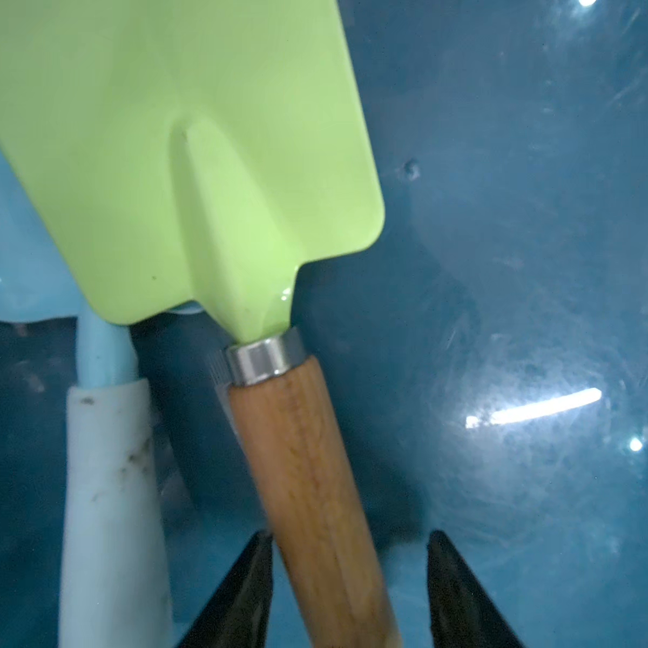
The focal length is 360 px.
Q1. Say how far the tool tip is from the handle located at (287, 426). Round it.
A1. My estimate: 0.04 m.

